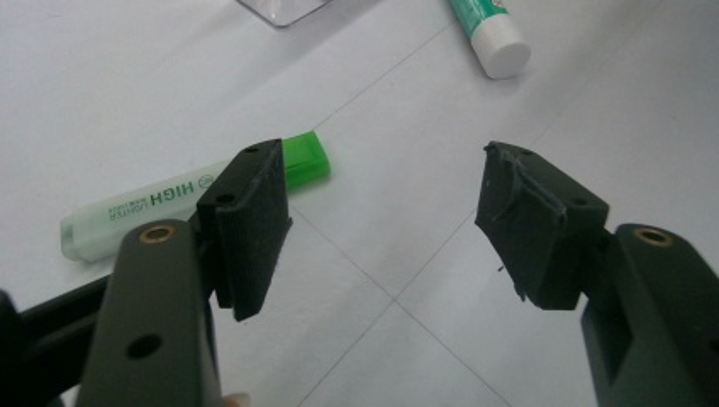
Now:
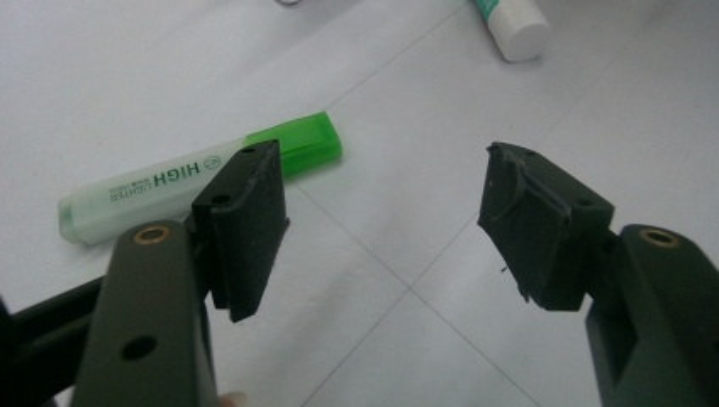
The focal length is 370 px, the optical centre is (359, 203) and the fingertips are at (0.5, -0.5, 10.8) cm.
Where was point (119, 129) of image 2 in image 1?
[119, 150]
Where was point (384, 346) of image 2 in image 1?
[369, 357]
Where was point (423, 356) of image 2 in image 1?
[406, 366]
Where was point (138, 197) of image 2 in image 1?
[135, 216]
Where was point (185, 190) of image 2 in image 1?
[180, 209]
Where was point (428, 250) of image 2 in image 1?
[412, 262]
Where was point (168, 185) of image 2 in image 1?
[164, 204]
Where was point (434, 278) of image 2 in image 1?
[418, 290]
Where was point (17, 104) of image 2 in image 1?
[23, 127]
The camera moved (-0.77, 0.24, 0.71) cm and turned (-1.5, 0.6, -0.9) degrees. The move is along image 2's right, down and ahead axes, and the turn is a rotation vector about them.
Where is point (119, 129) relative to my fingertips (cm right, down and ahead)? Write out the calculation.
Match in image 1: (119, 150)
Lens distortion: small
With the camera's turn undone = (119, 150) rotated by (1.5, -0.6, 0.9) degrees = (113, 136)
Shift in y = 136 - 129 = 7 px, too small to triangulate
Depth by eye ≈ 18.5 cm
Right of the camera ≈ -12.2 cm
Down from the camera ≈ -3.8 cm
Offset = (right, down, depth) - fingertips = (-12.2, -3.8, 18.5) - (0.5, -0.5, 10.8) = (-12.7, -3.3, 7.7) cm
Between the fingers? no
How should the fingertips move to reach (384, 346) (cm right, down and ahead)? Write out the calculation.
Match in image 1: (369, 357)
Lens distortion: small
With the camera's turn undone = (369, 357) rotated by (1.5, -0.6, 0.9) degrees = (363, 346)
Shift in x = 363 - 384 = -21 px
Pixels from centre = 363 - 359 = 4 px
Depth = (focal length · move right - pixels from centre · move ahead) / shift = (370 · (-0.77) - 4 · 0.71) / (-21) = (-284.9 - 2.84) / (-21) = -287.74 / (-21) = 13.7 cm
Right of the camera = (x - centre x) · depth / focal length = (384 - 359) · 13.7 / 370 = 0.9 cm
Down from the camera = (y - centre y) · depth / focal length = (346 - 203) · 13.7 / 370 = 5.3 cm
Offset = (right, down, depth) - fingertips = (0.9, 5.3, 13.7) - (0.5, -0.5, 10.8) = (0.4, 5.8, 2.9) cm
Between the fingers? no
